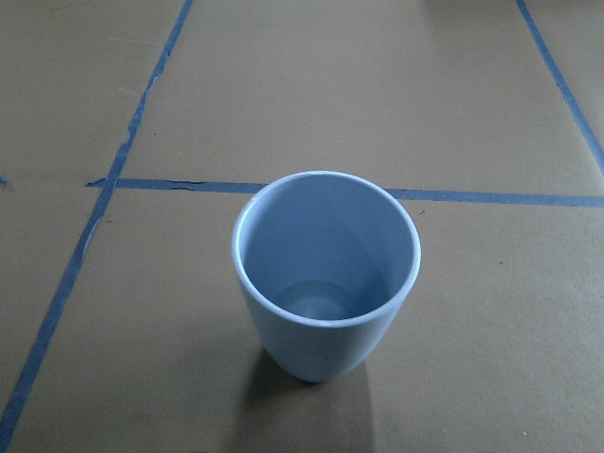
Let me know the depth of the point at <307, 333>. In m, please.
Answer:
around 0.166 meters
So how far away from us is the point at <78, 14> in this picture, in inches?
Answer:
around 19.5 inches
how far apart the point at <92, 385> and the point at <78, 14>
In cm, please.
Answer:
around 43.6 centimeters
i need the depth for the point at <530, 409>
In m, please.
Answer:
around 0.242 meters
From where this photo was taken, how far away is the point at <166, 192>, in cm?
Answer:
around 33.5 centimeters
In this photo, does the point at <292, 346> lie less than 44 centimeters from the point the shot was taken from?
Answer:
yes
